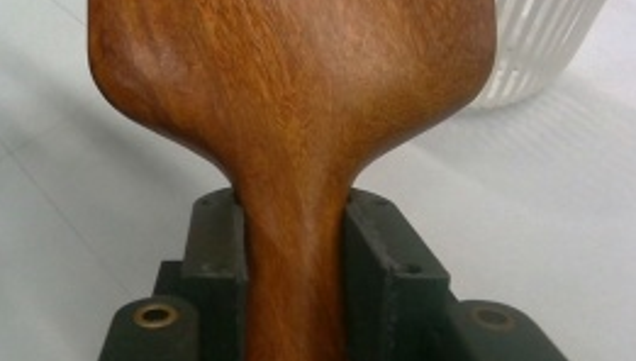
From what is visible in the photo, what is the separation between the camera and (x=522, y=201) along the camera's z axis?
263 millimetres

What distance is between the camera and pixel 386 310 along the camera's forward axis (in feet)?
0.237

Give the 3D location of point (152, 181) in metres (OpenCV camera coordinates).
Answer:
(-0.087, 0.001, 0.268)

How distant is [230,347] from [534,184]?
0.758ft

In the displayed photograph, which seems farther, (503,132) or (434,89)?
(503,132)

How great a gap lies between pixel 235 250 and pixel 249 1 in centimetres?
4.1

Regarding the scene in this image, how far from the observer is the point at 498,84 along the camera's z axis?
276mm

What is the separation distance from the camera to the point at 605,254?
0.246 meters

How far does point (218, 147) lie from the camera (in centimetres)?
8.9

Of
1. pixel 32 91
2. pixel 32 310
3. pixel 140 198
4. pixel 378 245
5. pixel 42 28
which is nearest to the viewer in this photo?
pixel 378 245

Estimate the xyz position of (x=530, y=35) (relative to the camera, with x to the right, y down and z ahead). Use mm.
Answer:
(93, -64, 254)

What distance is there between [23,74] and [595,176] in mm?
329

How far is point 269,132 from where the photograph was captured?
8.8 centimetres

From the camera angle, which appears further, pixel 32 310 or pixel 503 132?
pixel 503 132

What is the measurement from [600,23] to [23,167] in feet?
1.127

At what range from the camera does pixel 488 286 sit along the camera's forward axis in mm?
236

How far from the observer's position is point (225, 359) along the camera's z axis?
7.0 centimetres

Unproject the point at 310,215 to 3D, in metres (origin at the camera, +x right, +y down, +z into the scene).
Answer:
(-0.001, 0.006, 0.088)

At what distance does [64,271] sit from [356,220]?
19.7cm

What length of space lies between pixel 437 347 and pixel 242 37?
5.5 centimetres

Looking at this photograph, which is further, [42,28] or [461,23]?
[42,28]

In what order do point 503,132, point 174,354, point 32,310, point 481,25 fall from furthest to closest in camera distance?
point 503,132 > point 32,310 > point 481,25 > point 174,354

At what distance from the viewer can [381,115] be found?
9.3 centimetres
